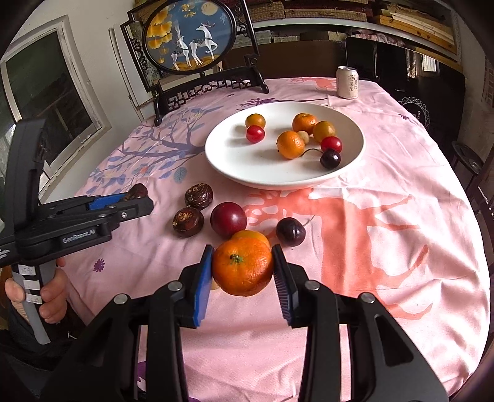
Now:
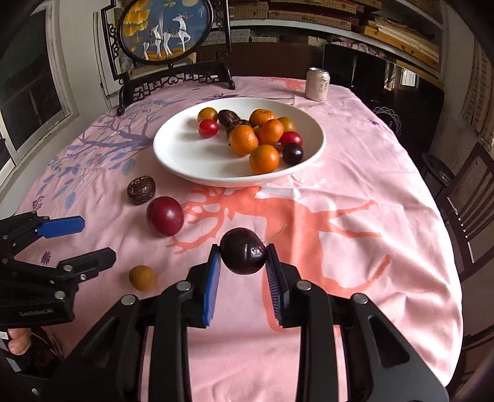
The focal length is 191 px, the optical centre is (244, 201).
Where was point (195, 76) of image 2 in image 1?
[228, 83]
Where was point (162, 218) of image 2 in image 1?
[228, 222]
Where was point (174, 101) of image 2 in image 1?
[212, 108]
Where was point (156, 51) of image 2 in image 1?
[185, 61]
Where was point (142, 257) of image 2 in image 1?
hidden
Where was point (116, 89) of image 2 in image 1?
[145, 100]
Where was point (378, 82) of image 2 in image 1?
[401, 70]
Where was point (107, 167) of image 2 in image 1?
[157, 176]
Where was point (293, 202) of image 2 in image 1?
[342, 200]
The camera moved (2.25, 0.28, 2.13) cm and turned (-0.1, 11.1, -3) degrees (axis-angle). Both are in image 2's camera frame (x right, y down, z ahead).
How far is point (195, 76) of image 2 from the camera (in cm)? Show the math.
In image 1: (228, 83)
Lens distortion: too large to triangulate
Estimated depth ~ 52.8 cm
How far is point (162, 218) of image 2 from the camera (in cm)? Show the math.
In image 1: (228, 222)
Lens distortion: too large to triangulate
Estimated depth ~ 16.6 cm
